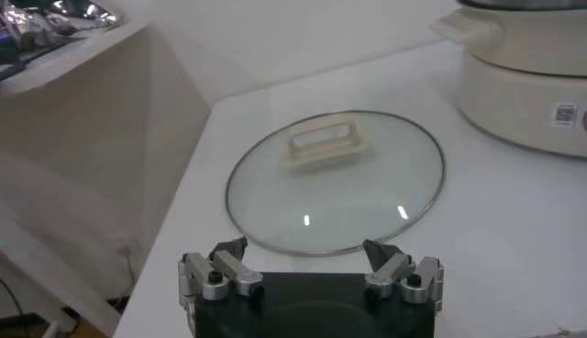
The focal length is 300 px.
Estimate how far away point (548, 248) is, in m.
0.245
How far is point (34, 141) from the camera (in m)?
0.768
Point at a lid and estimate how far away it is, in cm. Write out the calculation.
Pixel: (335, 182)
Edges: (230, 217), (438, 148)
Span in the image = sqrt((438 - 230)**2 + (217 - 148)**2) = 219 px
Physical span ~ 27.0 cm
Depth = focal length * physical span / span in the image = 300 * 27.0 / 219 = 37.0 cm
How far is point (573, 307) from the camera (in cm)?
21.1
